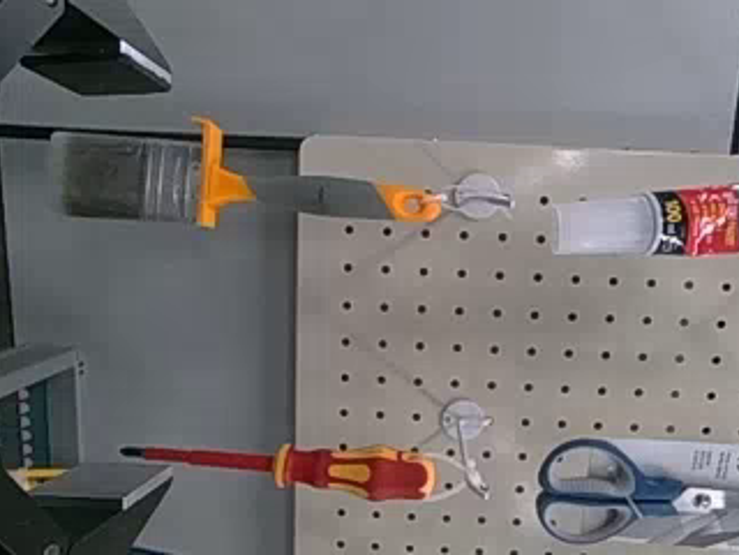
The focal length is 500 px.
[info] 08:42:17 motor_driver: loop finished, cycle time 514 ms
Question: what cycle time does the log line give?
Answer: the log gives a cycle time of 514 ms.

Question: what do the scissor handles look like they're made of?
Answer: they look like they're made of plastic.

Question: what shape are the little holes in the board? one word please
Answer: round

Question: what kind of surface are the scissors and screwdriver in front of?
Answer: they're in front of a light-coloured pegboard.

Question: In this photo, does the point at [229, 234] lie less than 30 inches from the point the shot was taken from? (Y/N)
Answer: Y

